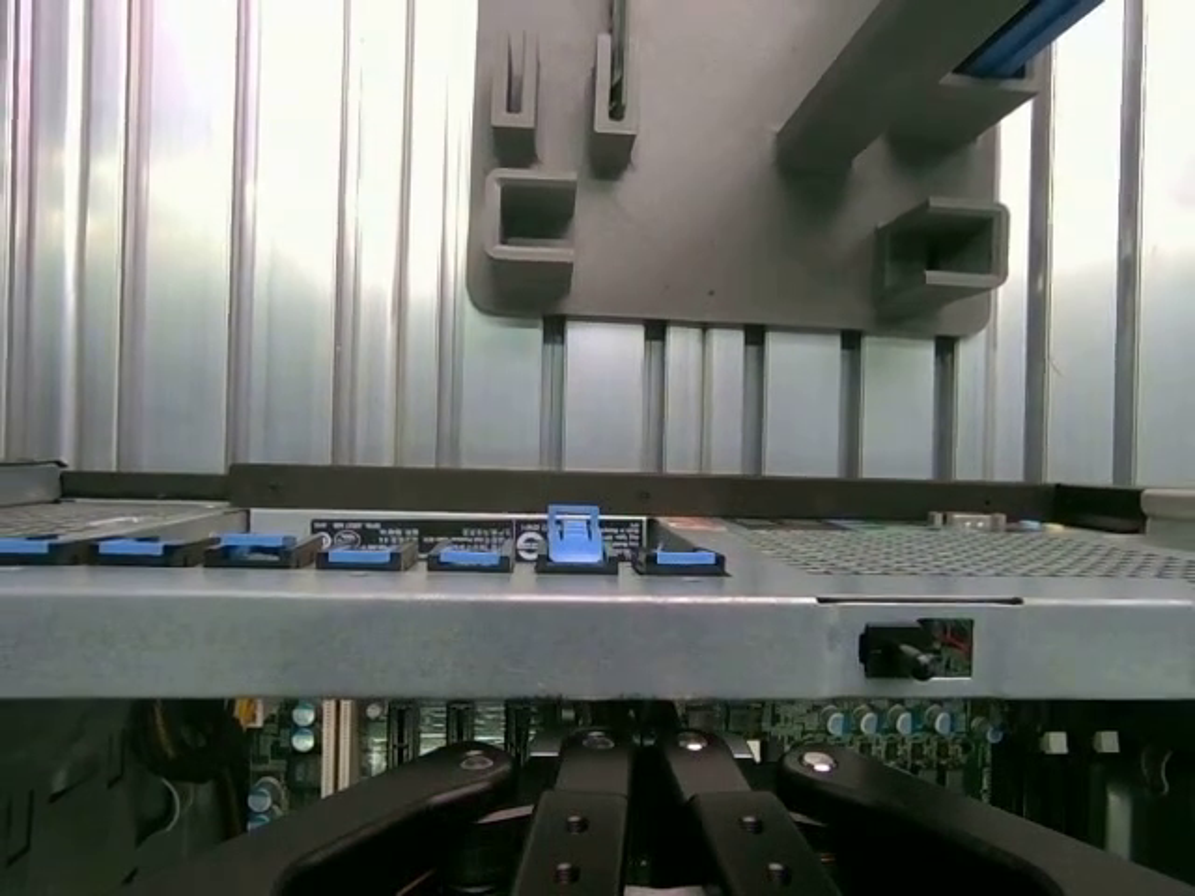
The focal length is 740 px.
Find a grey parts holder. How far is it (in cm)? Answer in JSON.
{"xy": [691, 228], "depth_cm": 28.5}
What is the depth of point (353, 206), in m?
0.28
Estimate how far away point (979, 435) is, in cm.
30.0
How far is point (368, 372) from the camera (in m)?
0.28
